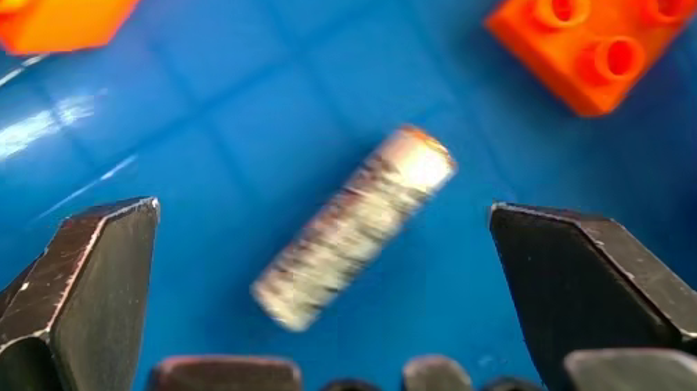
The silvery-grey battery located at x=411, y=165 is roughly 1.5 centimeters across.
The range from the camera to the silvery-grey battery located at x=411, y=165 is 11.1 centimeters.
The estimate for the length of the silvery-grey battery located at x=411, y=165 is 5.0 centimeters.
